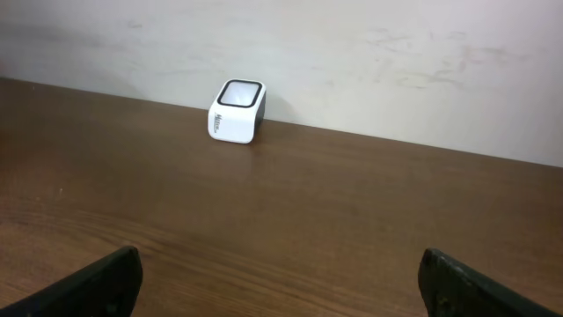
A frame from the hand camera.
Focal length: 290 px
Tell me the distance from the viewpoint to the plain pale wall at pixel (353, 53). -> Roughly 55.1 cm
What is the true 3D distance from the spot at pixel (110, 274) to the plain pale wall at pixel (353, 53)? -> Roughly 56.1 cm
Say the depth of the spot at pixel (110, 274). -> Roughly 7.9 cm
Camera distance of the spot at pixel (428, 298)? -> Roughly 8.9 cm
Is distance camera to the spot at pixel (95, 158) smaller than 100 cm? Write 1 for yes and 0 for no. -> 1
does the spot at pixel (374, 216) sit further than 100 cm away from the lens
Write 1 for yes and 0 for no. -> 0
